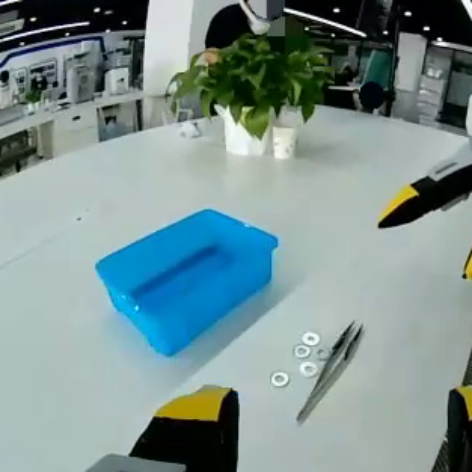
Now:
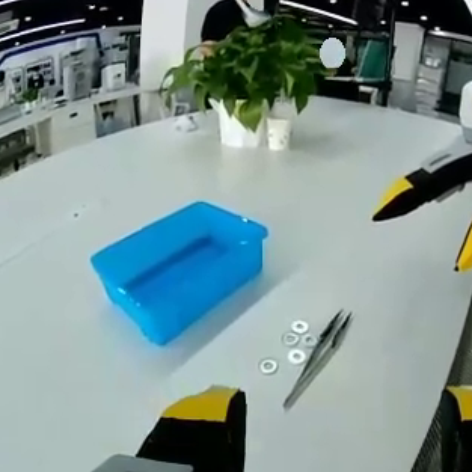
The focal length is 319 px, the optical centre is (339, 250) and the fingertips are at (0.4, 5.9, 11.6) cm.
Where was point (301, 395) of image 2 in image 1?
[314, 408]
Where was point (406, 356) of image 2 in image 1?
[417, 368]
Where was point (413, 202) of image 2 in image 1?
[419, 210]
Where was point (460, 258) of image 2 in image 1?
[468, 266]
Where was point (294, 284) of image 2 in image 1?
[302, 295]
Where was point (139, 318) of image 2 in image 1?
[145, 327]
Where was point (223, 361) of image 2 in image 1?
[233, 372]
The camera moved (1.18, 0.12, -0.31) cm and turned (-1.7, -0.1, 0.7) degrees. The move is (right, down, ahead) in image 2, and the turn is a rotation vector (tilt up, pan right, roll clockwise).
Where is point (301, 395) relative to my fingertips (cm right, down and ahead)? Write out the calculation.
Match in image 1: (314, 408)
Lens distortion: large, but it has little effect on this depth
With the camera's turn undone = (314, 408) rotated by (1.7, 0.1, -0.7) degrees = (317, 397)
Shift in x = 317 − 301 = 16 px
Pixels from centre = 317 − 339 = -22 px
Depth = (focal length × move right − pixels from centre × move ahead) ÷ shift = (319 × 1.18 − (-22) × (-0.31)) ÷ 16 = (376.42 − 6.82) ÷ 16 = 369.6 ÷ 16 = 23.1 cm
Right of the camera ≈ -2.9 cm
Down from the camera ≈ 11.4 cm
From the fingertips = (right, down, depth) − fingertips = (-2.9, 11.4, 23.1) − (0.4, 5.9, 11.6) = (-3.3, 5.5, 11.5) cm
Between the fingers? no
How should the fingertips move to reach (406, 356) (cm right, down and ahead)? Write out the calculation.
Match in image 1: (417, 368)
Lens distortion: too large to triangulate
Depth by eye ≈ 27.8 cm
Right of the camera ≈ 6.2 cm
Down from the camera ≈ 9.8 cm
From the fingertips = (right, down, depth) − fingertips = (6.2, 9.8, 27.8) − (0.4, 5.9, 11.6) = (5.8, 3.9, 16.2) cm
Between the fingers? no
